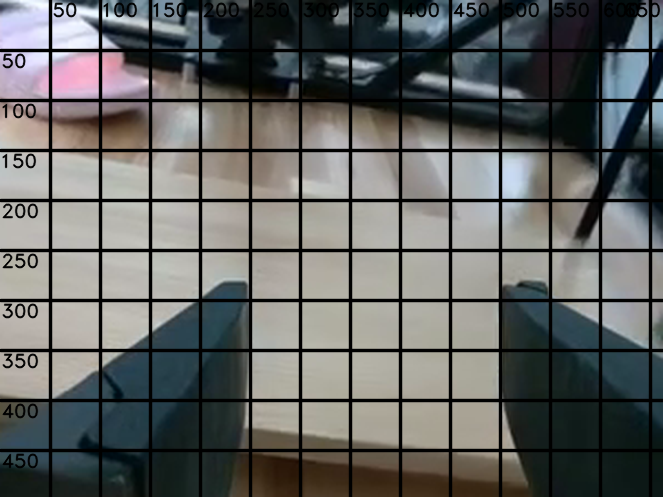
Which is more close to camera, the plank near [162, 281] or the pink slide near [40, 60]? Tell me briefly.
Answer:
I'd say the plank.
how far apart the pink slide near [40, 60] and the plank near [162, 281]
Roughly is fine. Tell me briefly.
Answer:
Straight line: 315 mm.
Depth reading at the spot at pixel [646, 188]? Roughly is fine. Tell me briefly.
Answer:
It's 810 mm away.
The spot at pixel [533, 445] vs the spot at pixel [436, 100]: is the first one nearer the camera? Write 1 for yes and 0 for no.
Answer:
1
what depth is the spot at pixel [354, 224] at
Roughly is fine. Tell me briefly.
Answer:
412 mm, roughly.
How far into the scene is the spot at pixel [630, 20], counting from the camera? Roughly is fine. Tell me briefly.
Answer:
I'd estimate 722 mm.
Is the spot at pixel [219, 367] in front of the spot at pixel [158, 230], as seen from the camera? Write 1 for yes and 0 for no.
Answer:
1
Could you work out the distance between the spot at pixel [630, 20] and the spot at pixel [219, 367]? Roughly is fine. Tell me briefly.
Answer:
754 mm
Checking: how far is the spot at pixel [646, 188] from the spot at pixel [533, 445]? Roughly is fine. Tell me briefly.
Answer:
Estimated: 796 mm.
